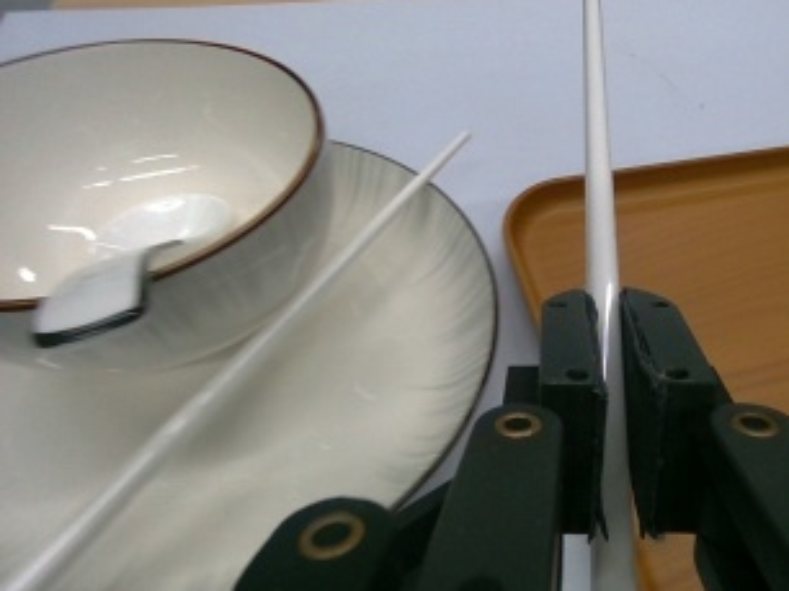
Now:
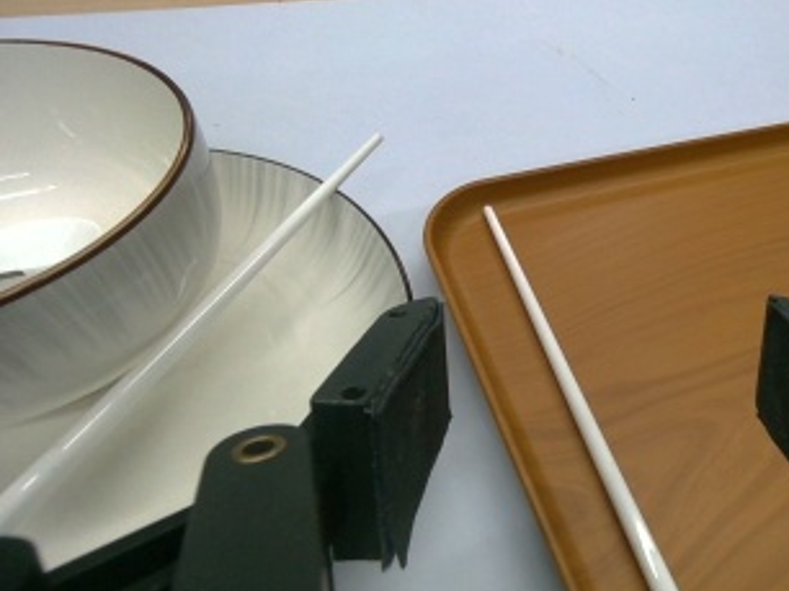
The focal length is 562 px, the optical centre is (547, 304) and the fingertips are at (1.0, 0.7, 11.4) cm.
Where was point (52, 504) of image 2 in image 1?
[199, 438]
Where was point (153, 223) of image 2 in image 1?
[292, 206]
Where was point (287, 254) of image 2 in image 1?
[384, 238]
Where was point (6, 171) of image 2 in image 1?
[158, 151]
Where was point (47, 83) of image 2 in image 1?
[198, 79]
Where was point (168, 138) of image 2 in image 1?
[296, 131]
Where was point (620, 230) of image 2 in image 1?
[684, 233]
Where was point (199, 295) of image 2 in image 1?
[316, 267]
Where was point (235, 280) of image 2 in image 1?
[345, 257]
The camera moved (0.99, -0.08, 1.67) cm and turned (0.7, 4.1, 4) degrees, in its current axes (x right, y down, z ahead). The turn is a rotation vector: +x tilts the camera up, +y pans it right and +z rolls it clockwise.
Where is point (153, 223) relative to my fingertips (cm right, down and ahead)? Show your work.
Same point in image 1: (292, 206)
Lens distortion: small
Corrected for the turn = (292, 206) rotated by (-0.7, -4.1, -4) degrees = (236, 230)
Disparity in x = 236 - 153 = 83 px
Pixels from centre = 236 - 547 = -311 px
Depth = (focal length × move right - pixels from centre × move ahead) / disparity = (562 × 0.99 - (-311) × 1.67) / 83 = (556.38 - (-519.37)) / 83 = 1075.75 / 83 = 13.0 cm
Right of the camera = (x - centre x) × depth / focal length = (153 - 547) × 13.0 / 562 = -9.1 cm
Down from the camera = (y - centre y) × depth / focal length = (223 - 304) × 13.0 / 562 = -1.9 cm
Offset = (right, down, depth) - fingertips = (-9.1, -1.9, 13.0) - (1.0, 0.7, 11.4) = (-10.1, -2.6, 1.6) cm
Between the fingers? no
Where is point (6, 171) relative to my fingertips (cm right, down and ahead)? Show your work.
Same point in image 1: (158, 151)
Lens distortion: small
Corrected for the turn = (158, 151) rotated by (-0.7, -4.1, -4) degrees = (86, 180)
Disparity in x = 86 - 6 = 80 px
Pixels from centre = 86 - 547 = -461 px
Depth = (focal length × move right - pixels from centre × move ahead) / disparity = (562 × 0.99 - (-461) × 1.67) / 80 = (556.38 - (-769.87)) / 80 = 1326.25 / 80 = 16.6 cm
Right of the camera = (x - centre x) × depth / focal length = (6 - 547) × 16.6 / 562 = -16.0 cm
Down from the camera = (y - centre y) × depth / focal length = (171 - 304) × 16.6 / 562 = -3.9 cm
Offset = (right, down, depth) - fingertips = (-16.0, -3.9, 16.6) - (1.0, 0.7, 11.4) = (-17.0, -4.6, 5.2) cm
Between the fingers? no
